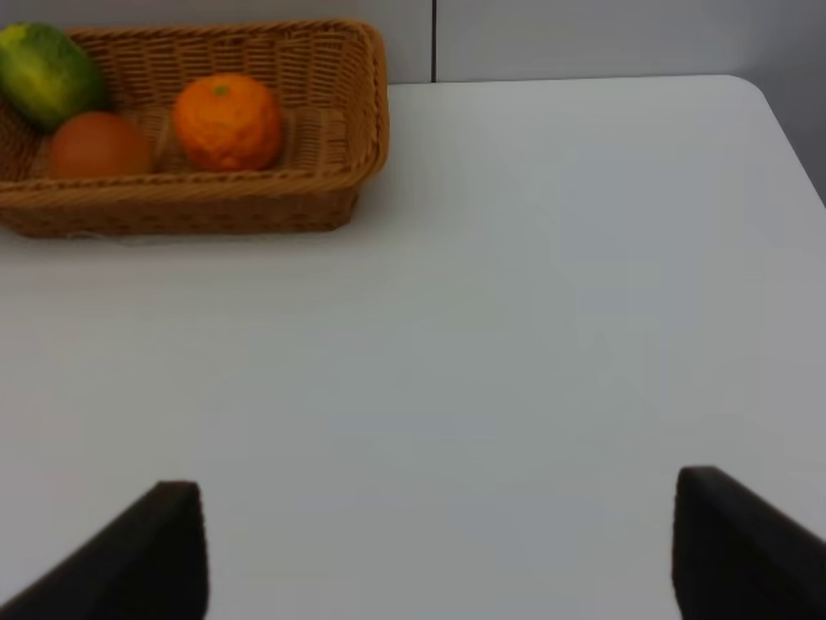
- gripper pushed 0.6 m where it points... still short of the tan basket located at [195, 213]?
= no
- Does the end effector need a leftward or rightward shift to align with the tan basket?
= left
